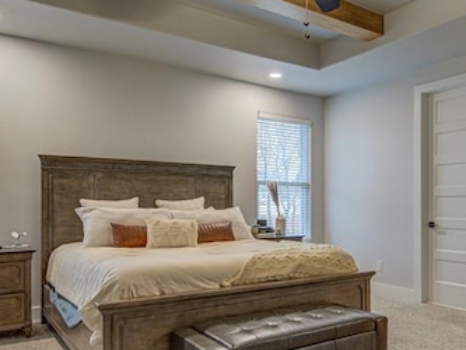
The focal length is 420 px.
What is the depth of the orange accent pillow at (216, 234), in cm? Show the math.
Endpoints: (197, 233), (233, 230)
Physical size ≈ 35.8 cm
Size in pixels = √((233 − 197)² + (233 − 230)²) = 36 px
Distance from the camera = focal length × physical size ÷ size in pixels = 420 × 35.8 ÷ 36 = 417.7 cm
